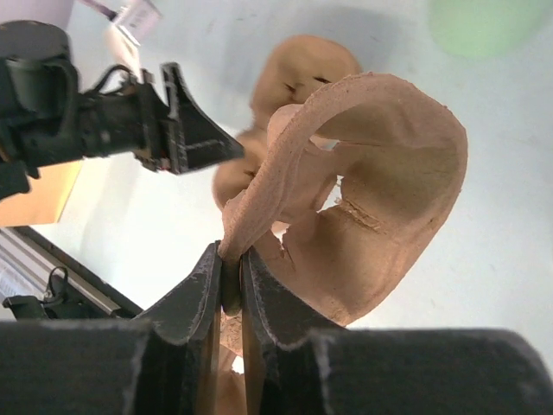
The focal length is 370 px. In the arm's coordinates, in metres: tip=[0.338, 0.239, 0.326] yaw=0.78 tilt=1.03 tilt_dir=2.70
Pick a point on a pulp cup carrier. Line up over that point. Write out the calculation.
Pulp cup carrier: pixel (384, 173)
Going straight down, the gripper lands at: (368, 234)
Error right in the image ≈ 0.053 m
Error up in the image ≈ 0.034 m
Image right, in the arm's axes = (cos(yaw), sin(yaw)) = (cos(0.78), sin(0.78)) = (0.711, 0.703)
Image up, in the arm's axes = (-sin(yaw), cos(yaw)) = (-0.703, 0.711)
Move = error right × image right + error up × image up = 0.053 × (0.711, 0.703) + 0.034 × (-0.703, 0.711) = (0.014, 0.061) m
Goal = tip + move = (0.338, 0.239) + (0.014, 0.061) = (0.352, 0.300) m
Length of the move = √(0.014² + 0.061²) = 0.063 m
Lined up before the move (within 0.02 m)? 0.063 ≥ 0.02, so no
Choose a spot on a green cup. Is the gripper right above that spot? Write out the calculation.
Green cup: pixel (484, 22)
Going straight down, the gripper lands at: (368, 234)
Error right in the image ≈ 0.116 m
Error up in the image ≈ 0.214 m
Image right, in the arm's axes = (cos(yaw), sin(yaw)) = (cos(0.78), sin(0.78)) = (0.711, 0.703)
Image up, in the arm's axes = (-sin(yaw), cos(yaw)) = (-0.703, 0.711)
Move = error right × image right + error up × image up = 0.116 × (0.711, 0.703) + 0.214 × (-0.703, 0.711) = (-0.068, 0.234) m
Goal = tip + move = (0.338, 0.239) + (-0.068, 0.234) = (0.270, 0.473) m
Length of the move = √((-0.068)² + 0.234²) = 0.244 m
Lined up (within 0.02 m)? 0.244 ≥ 0.02, so no
